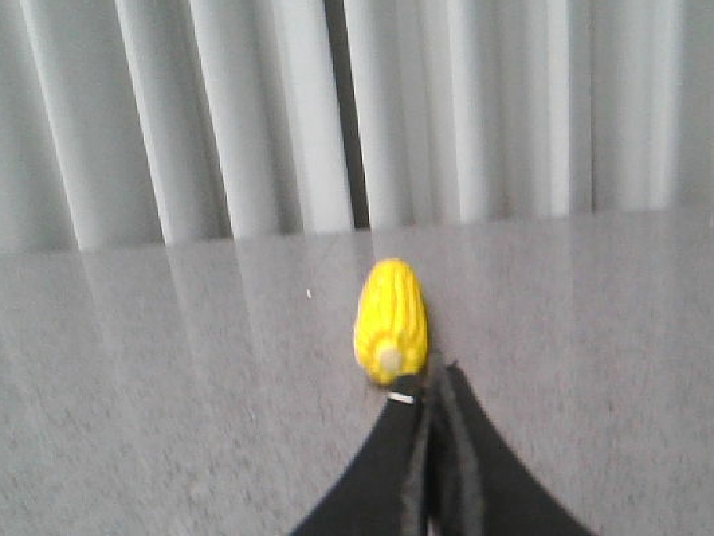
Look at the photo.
The lateral correction needed for the corn is to the left.
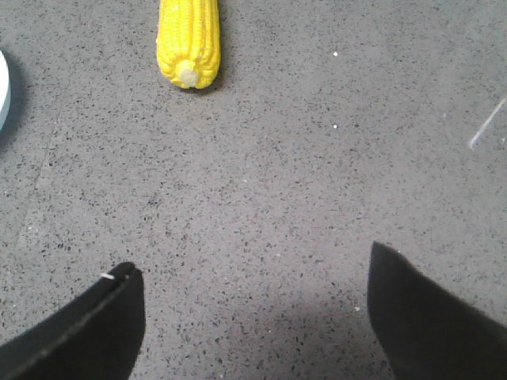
The lateral correction needed for the corn is to the left.
